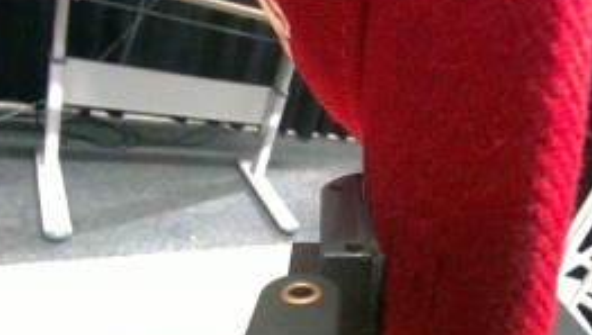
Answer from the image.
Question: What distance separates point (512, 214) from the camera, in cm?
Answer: 5.7 centimeters

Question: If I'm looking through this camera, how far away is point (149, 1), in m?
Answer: 1.711 meters

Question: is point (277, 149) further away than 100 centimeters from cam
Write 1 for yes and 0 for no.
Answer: 1

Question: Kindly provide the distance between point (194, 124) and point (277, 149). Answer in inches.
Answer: 15.7 inches

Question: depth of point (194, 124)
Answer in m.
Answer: 2.321 meters

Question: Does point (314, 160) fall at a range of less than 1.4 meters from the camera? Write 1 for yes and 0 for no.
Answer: 0

